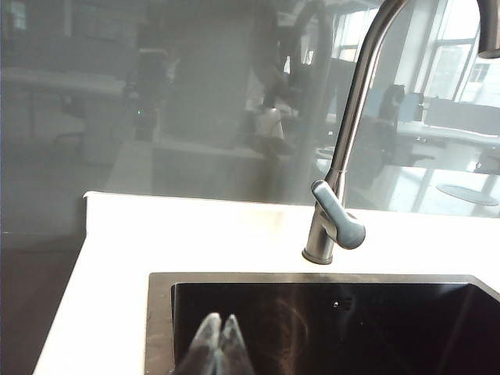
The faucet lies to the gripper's right.
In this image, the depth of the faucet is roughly 18 inches.
